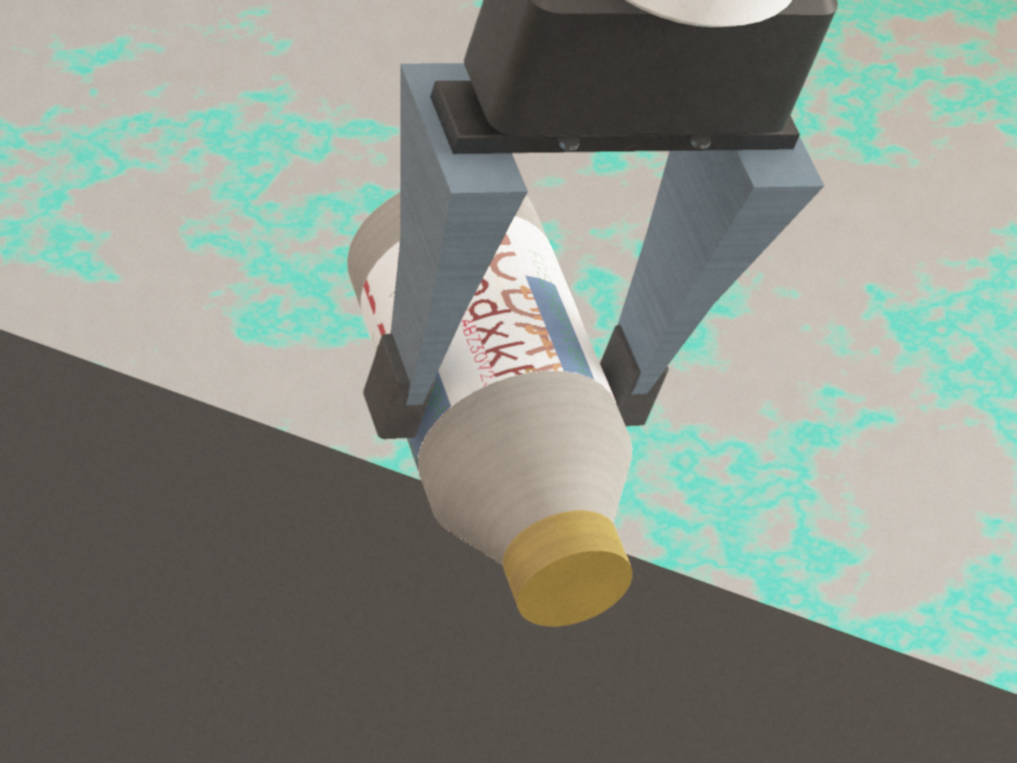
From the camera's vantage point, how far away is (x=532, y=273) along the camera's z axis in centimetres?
77.1

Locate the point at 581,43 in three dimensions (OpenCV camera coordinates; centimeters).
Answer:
(1.6, -7.5, 65.6)

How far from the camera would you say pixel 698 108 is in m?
0.683

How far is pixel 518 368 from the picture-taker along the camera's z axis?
745 mm

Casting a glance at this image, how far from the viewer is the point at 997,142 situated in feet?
7.854

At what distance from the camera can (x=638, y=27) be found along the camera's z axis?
0.657m

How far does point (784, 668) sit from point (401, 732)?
0.136 meters

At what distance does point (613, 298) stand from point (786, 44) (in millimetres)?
1557

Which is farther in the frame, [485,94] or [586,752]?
[586,752]

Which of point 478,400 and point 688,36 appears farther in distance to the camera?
point 478,400

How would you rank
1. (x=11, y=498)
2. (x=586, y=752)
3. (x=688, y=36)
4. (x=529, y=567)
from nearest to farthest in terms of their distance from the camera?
1. (x=688, y=36)
2. (x=529, y=567)
3. (x=586, y=752)
4. (x=11, y=498)

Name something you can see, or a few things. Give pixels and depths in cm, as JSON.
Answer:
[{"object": "bottle", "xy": [516, 423], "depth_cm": 73.5}]

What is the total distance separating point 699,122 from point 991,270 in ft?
5.269

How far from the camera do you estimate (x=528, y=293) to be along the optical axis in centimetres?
76.4

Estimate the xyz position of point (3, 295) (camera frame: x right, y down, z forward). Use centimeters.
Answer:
(-38.3, -6.5, 223.6)

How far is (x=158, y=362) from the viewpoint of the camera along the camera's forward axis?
217.3cm

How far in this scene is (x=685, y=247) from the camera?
0.735 meters

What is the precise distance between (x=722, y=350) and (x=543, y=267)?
1.415 meters
